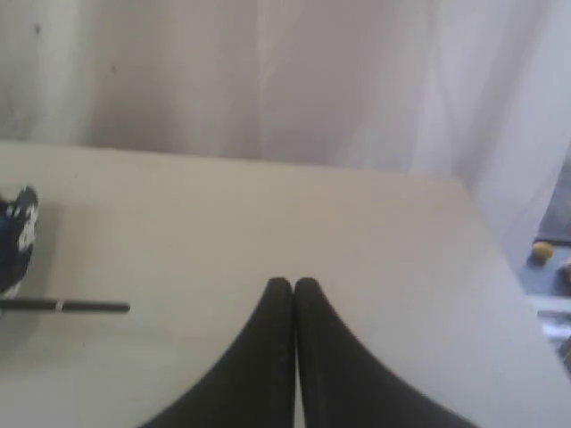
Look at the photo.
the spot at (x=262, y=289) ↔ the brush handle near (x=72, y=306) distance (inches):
6.9
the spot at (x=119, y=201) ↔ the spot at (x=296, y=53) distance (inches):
12.3
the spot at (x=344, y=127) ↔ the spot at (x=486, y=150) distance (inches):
8.9
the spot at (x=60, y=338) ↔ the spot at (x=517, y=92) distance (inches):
25.4
